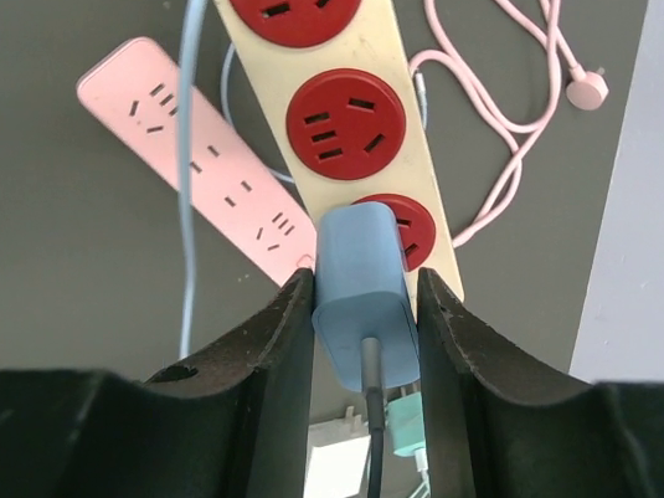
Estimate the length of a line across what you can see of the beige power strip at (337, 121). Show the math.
Actual size ≈ 4.6 cm
Endpoints: (275, 137), (416, 102)
Apparent size = √((416 - 275)² + (137 - 102)²) = 145 px
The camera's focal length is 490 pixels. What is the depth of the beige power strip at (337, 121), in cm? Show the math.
Depth = focal length × actual size / apparent size = 490 × 4.6 / 145 = 15.5 cm
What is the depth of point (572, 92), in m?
0.481
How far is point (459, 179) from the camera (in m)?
0.425
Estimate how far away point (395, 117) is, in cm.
15.2
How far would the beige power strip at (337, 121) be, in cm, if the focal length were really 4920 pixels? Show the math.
Depth = focal length × actual size / apparent size = 4920 × 4.6 / 145 = 156.1 cm
